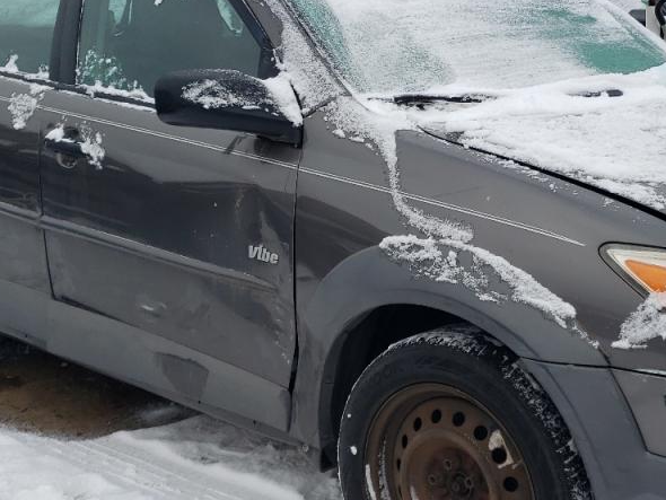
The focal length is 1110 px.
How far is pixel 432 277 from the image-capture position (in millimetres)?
2473

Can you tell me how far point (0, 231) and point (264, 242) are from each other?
1.34 metres

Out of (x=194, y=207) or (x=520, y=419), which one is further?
(x=194, y=207)

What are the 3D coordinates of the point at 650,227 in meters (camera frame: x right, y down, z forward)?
(0.65, -0.05, 2.22)

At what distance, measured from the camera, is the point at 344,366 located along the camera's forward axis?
281 cm

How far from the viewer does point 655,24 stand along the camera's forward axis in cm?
764

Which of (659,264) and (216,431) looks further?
(216,431)

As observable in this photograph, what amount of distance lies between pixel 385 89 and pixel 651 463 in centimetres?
120

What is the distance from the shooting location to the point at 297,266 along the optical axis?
2.81 m

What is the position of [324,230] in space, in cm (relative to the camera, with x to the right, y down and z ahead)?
(-2, -5, 273)

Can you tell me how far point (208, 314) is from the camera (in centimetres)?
309

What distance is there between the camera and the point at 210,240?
304cm

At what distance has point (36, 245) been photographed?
3.69 m

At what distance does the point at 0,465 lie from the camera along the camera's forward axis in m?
3.65

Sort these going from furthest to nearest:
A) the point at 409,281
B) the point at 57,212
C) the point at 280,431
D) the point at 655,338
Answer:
the point at 57,212 > the point at 280,431 > the point at 409,281 > the point at 655,338

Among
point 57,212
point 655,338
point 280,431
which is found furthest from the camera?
point 57,212

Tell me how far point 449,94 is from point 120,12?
1165mm

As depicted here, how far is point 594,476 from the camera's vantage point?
223cm

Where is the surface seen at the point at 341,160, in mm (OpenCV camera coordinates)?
(23, -217, 2734)

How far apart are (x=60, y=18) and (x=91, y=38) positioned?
0.64 ft

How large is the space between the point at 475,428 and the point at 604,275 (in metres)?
0.47

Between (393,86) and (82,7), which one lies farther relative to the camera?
(82,7)

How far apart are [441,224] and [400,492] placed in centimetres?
66
